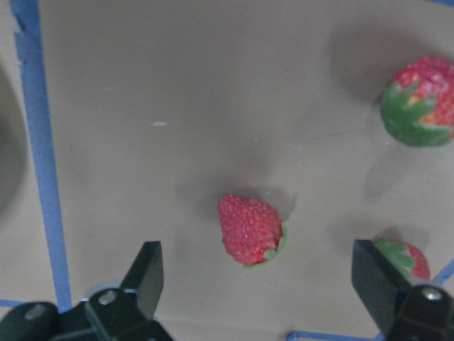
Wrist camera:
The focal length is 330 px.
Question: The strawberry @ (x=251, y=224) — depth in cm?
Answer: 15.2 centimetres

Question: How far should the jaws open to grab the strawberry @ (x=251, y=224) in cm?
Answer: 2.9 centimetres

